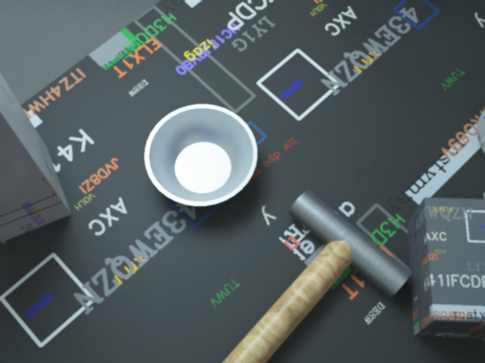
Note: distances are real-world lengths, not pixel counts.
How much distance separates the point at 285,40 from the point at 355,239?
222 millimetres

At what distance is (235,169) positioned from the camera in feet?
1.933

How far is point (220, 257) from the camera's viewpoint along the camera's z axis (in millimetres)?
564

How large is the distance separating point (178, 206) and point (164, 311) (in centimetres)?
9.3

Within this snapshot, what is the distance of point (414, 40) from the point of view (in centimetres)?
65.1

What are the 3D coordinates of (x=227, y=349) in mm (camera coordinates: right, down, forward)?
(-12, 136, 534)

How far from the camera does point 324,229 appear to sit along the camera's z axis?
21.60 inches

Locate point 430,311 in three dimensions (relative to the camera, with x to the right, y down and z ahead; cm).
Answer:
(13.9, 9.6, 49.0)

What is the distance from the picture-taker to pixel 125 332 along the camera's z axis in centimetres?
53.9

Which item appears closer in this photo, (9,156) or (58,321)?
(9,156)

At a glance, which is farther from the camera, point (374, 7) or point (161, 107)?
point (374, 7)

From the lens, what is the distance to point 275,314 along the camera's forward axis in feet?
1.707

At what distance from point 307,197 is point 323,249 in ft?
0.152

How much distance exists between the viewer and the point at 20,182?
496 millimetres

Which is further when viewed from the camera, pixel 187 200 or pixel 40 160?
pixel 187 200

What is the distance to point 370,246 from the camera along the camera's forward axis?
0.541 m

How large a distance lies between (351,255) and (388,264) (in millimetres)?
30

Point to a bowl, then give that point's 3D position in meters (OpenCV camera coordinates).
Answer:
[201,155], at (-0.037, -0.024, 0.598)
